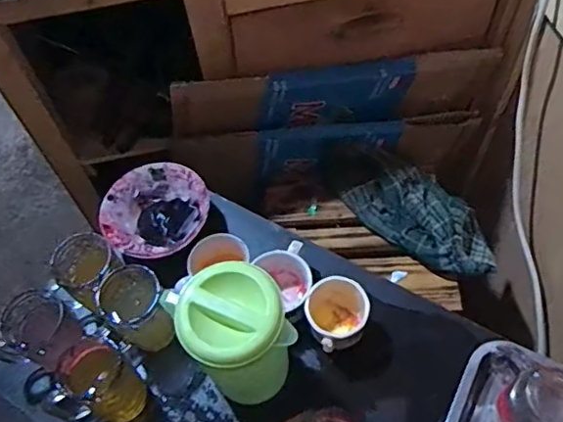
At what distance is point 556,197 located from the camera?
0.89m

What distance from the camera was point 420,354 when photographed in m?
0.72

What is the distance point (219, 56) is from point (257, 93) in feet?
0.27

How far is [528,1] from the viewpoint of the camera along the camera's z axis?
85.4 centimetres

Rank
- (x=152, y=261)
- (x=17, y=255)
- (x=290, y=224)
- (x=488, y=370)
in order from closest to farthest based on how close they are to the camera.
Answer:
1. (x=488, y=370)
2. (x=152, y=261)
3. (x=290, y=224)
4. (x=17, y=255)

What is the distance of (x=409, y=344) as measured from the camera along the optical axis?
0.73 m

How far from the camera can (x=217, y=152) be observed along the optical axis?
94.4cm

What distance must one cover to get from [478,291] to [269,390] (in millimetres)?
593

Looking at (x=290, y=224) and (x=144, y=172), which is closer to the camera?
(x=144, y=172)

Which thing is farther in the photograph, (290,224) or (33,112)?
(290,224)

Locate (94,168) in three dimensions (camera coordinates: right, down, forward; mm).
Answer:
(-341, -77, 1027)

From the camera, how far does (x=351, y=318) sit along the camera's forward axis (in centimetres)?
75.9

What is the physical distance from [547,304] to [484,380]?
0.36 meters

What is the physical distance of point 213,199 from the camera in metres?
0.83

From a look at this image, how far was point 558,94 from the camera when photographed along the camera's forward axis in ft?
2.76

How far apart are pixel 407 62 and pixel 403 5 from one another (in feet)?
0.28

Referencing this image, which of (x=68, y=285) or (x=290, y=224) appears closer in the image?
(x=68, y=285)

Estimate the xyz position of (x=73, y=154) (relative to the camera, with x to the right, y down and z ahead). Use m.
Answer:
(-0.366, -0.100, 0.990)

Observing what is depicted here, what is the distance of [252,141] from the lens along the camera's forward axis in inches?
37.06

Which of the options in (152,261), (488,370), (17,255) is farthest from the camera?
(17,255)

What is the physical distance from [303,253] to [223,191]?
26.5 centimetres

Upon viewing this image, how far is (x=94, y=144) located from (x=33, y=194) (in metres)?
0.99

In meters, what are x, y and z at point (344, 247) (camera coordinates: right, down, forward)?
(0.107, 0.062, 0.974)
